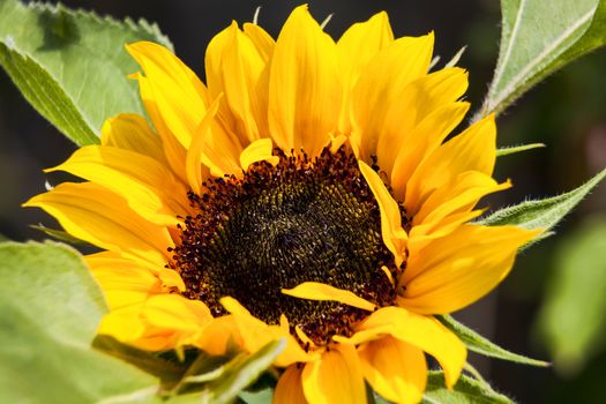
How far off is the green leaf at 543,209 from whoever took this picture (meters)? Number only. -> 0.491
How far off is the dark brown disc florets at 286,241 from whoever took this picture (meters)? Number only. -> 0.528
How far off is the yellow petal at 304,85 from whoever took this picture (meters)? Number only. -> 0.533
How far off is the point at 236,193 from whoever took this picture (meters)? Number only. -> 0.553
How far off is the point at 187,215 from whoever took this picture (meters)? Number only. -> 0.546
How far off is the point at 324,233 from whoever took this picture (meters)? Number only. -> 0.533
